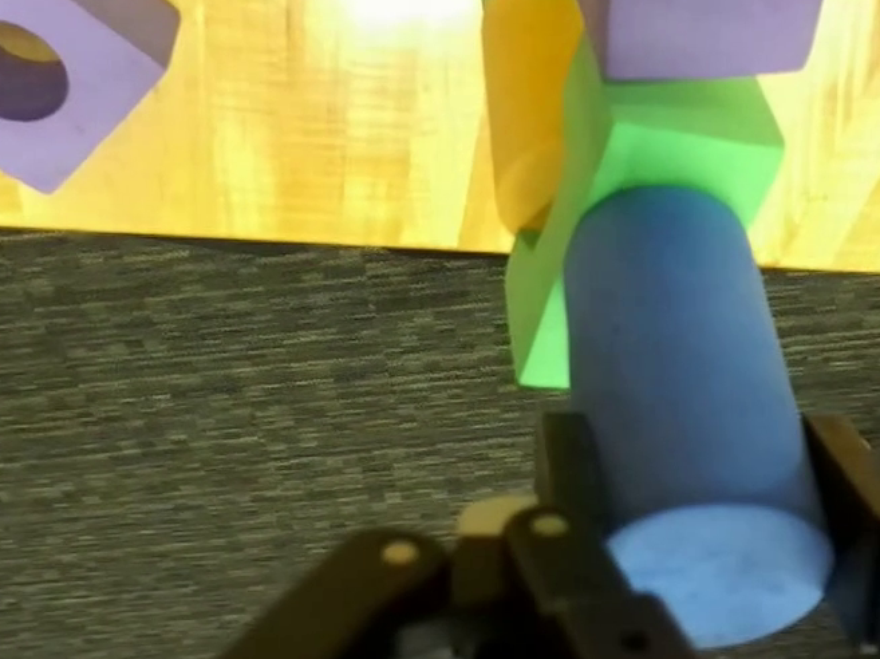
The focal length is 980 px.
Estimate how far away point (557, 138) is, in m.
0.223
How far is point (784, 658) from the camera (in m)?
3.311
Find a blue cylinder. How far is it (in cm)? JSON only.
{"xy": [679, 377], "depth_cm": 15.8}
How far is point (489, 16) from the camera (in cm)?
27.4
